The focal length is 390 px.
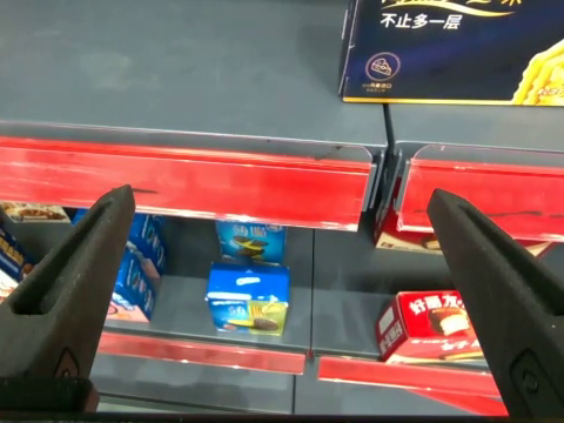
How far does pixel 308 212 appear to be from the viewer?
21.3 cm

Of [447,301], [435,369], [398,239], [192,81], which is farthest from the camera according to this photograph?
[398,239]

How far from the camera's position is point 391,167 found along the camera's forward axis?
20.3 cm

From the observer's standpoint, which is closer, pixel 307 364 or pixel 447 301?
pixel 447 301

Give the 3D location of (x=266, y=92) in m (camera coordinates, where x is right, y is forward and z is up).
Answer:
(-0.010, 0.222, 0.069)

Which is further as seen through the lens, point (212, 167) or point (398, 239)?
point (398, 239)

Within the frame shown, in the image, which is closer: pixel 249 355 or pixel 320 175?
pixel 320 175

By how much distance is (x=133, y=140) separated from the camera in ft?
0.667

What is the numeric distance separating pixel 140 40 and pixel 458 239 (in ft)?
0.778

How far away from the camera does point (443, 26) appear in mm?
179

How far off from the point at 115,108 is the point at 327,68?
128mm

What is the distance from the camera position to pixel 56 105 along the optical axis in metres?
0.214

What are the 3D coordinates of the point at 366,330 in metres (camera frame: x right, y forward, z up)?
(0.120, 0.562, -0.172)

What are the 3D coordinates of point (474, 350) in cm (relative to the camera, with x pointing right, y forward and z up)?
(23.5, 48.6, -17.2)

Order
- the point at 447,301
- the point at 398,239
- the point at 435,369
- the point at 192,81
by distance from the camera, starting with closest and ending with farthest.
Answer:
the point at 192,81 → the point at 447,301 → the point at 435,369 → the point at 398,239

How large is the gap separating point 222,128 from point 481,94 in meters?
0.137

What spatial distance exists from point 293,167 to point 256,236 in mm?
356

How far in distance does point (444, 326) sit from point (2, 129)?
0.461 meters

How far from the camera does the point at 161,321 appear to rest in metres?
0.552

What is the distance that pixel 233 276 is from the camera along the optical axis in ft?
1.497

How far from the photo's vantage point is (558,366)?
73 millimetres

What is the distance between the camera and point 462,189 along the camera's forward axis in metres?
0.200
